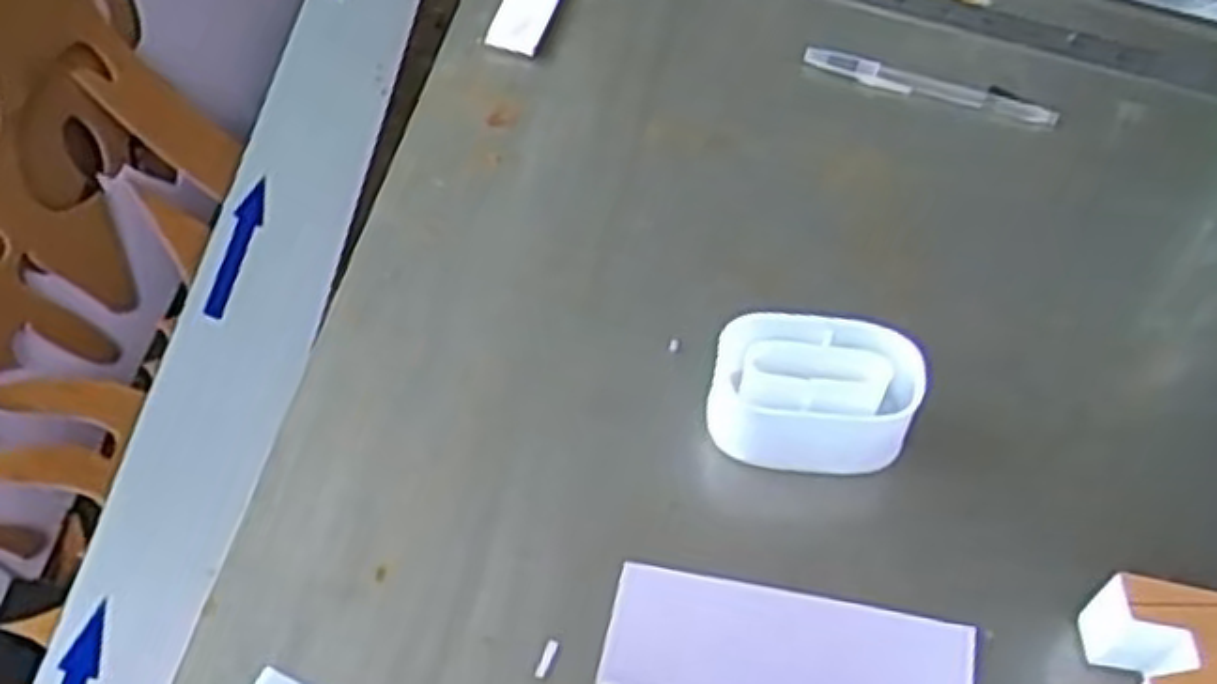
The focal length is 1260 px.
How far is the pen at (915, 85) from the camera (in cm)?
69.0
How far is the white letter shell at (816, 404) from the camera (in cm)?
53.7
